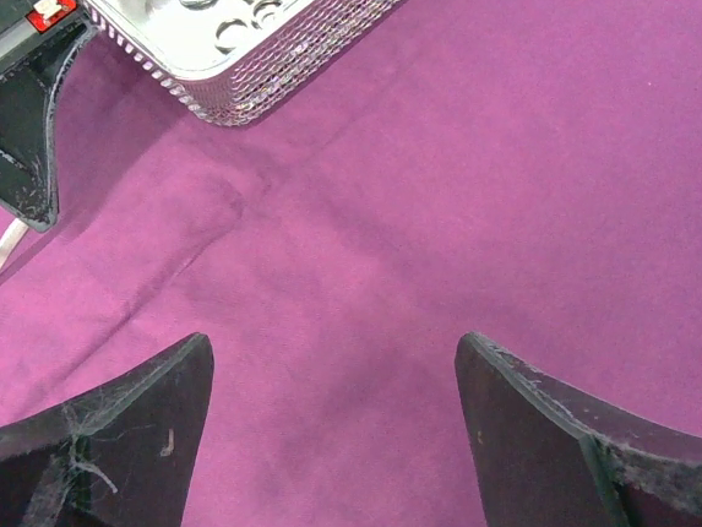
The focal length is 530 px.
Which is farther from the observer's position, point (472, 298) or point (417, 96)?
point (417, 96)

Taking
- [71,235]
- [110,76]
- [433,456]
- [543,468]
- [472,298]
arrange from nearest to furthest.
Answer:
[543,468]
[433,456]
[472,298]
[71,235]
[110,76]

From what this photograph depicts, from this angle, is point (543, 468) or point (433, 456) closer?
point (543, 468)

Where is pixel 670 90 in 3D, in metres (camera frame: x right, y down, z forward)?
(0.201, -0.109, 0.339)

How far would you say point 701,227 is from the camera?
306mm

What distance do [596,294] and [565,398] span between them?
0.223m

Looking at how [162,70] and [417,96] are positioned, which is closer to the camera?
[162,70]

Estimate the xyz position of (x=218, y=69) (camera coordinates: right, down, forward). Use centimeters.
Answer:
(-7.0, -10.3, 28.0)

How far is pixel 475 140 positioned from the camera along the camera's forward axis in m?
0.333

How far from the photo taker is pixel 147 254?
31.7 centimetres

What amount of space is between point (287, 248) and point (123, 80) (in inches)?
6.85

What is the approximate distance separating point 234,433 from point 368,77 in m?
0.237

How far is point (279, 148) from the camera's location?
0.337 meters

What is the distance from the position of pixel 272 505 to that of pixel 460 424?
0.345 ft

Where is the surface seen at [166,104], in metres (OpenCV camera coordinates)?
(-0.124, -0.106, 0.353)

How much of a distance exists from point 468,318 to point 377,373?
0.059 metres

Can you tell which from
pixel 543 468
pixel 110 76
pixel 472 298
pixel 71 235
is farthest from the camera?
pixel 110 76

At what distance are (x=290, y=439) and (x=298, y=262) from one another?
0.325ft

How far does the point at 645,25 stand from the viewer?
1.172 ft

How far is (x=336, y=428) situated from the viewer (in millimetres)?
278

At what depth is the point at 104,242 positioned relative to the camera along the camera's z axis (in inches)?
12.64

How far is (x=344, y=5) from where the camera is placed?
32.2 cm

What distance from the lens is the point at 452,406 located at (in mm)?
279
